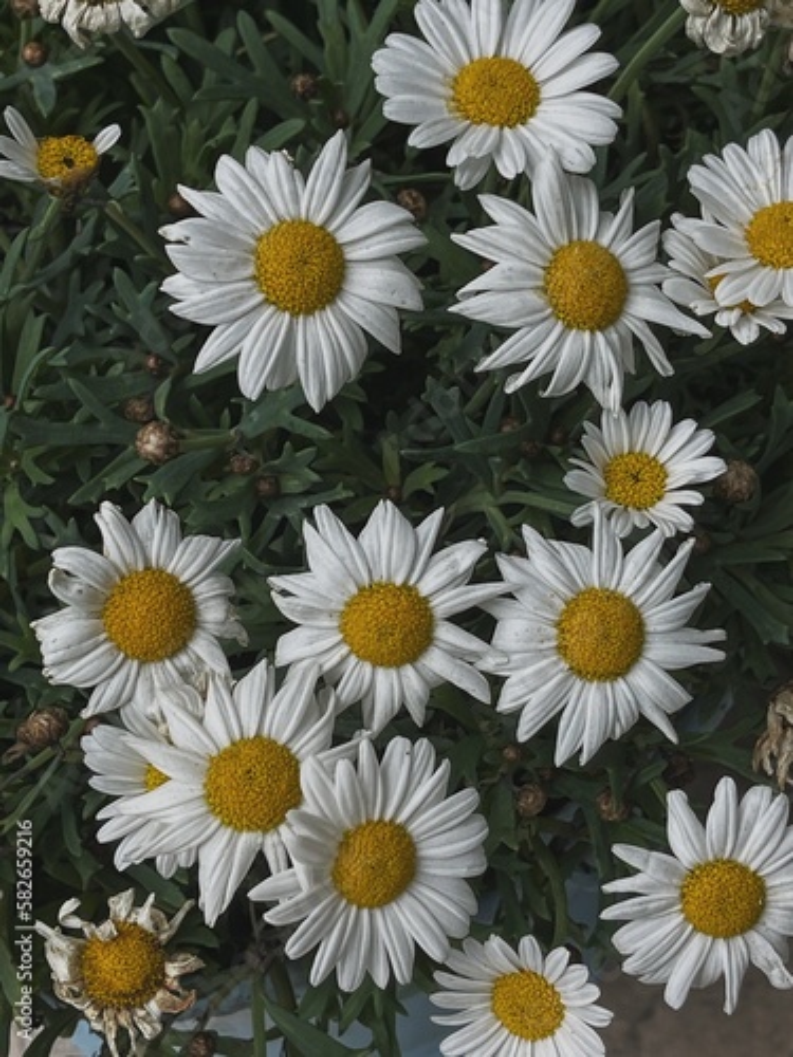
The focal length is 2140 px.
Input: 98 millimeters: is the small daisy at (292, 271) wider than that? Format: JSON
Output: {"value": false}
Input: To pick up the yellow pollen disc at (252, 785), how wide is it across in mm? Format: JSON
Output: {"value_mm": 15}
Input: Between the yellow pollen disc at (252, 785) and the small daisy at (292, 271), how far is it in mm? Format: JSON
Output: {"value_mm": 78}
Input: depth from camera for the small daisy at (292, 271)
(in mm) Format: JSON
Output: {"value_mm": 328}
